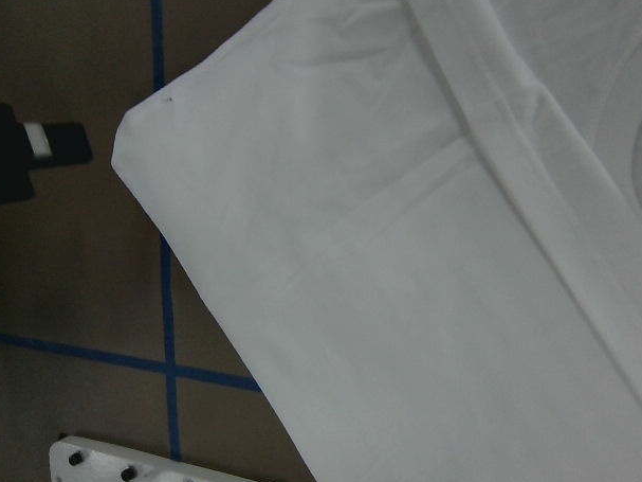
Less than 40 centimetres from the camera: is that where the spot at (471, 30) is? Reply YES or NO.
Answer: YES.
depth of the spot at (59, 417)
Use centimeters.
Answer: 45.3 centimetres.
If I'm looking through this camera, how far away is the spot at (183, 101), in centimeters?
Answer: 35.6 centimetres from the camera.
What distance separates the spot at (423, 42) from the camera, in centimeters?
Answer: Its depth is about 29.1 centimetres.
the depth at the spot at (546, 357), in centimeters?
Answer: It's roughly 29.1 centimetres from the lens.
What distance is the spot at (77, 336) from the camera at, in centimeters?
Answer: Looks like 43.1 centimetres.
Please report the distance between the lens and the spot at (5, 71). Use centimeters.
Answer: 42.1 centimetres, roughly.
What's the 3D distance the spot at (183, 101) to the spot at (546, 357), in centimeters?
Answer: About 29.8 centimetres.
